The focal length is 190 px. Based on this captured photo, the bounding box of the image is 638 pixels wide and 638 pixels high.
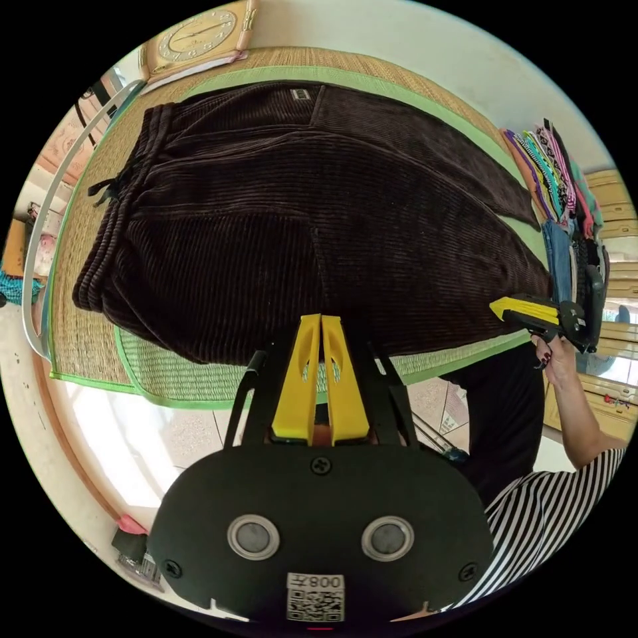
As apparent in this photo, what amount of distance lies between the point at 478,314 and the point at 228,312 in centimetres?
38.5

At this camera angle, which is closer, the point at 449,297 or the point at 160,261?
the point at 160,261

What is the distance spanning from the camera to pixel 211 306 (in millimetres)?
190

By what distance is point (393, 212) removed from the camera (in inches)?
8.44

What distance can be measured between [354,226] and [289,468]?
23.6 cm

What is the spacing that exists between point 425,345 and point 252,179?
1.036 feet

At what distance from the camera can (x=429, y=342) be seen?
0.241 m

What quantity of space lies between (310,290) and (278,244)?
6.5cm

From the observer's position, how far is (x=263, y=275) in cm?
19.8

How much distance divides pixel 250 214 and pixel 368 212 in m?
0.145

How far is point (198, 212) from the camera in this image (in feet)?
0.566

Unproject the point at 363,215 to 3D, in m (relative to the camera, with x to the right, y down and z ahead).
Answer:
(0.051, -0.138, 0.208)

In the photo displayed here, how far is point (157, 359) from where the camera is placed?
19.2 cm

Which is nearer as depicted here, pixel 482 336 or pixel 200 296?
pixel 200 296

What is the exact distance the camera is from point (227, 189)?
17.6 cm

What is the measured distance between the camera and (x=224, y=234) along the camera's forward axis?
0.604ft

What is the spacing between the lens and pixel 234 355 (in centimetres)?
19.6

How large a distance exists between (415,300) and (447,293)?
67 mm

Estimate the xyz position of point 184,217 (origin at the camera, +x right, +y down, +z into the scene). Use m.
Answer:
(-0.169, -0.132, 0.168)

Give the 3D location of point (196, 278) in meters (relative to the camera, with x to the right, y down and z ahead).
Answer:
(-0.146, -0.055, 0.183)
